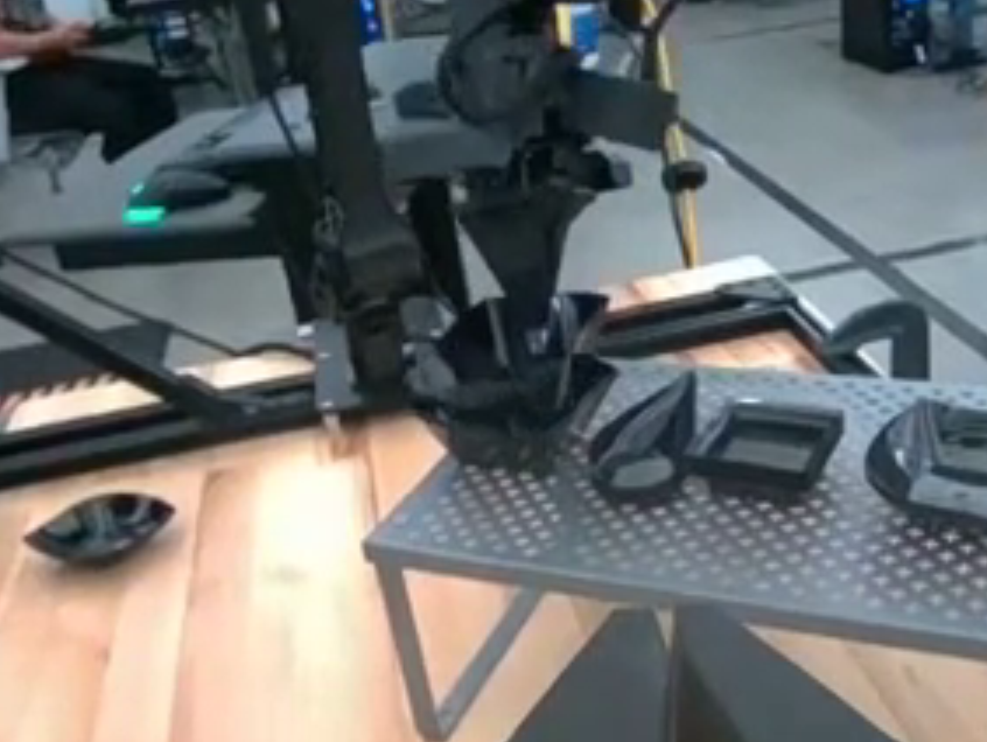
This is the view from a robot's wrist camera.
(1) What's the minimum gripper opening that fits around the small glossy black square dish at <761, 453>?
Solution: 0.063 m
